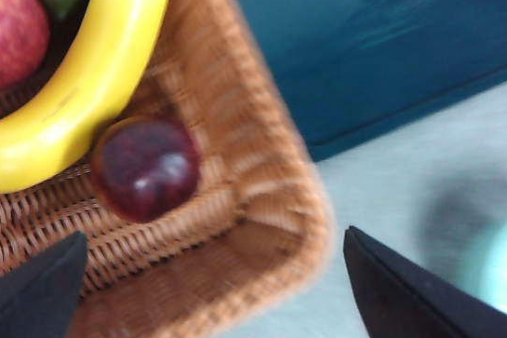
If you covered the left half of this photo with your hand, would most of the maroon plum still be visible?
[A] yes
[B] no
[B] no
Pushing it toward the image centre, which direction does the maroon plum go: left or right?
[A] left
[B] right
[B] right
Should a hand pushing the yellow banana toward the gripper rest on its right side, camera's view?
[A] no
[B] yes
[A] no
